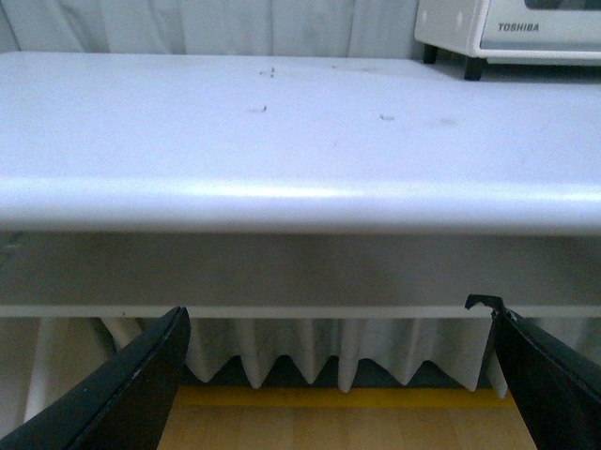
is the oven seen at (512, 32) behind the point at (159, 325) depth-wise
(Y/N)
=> Y
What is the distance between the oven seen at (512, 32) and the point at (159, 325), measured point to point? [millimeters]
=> About 487 mm
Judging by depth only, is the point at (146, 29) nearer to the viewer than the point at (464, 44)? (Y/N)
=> N
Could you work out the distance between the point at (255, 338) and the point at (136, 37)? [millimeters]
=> About 626 mm
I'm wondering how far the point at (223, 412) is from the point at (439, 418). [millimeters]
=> About 509 mm
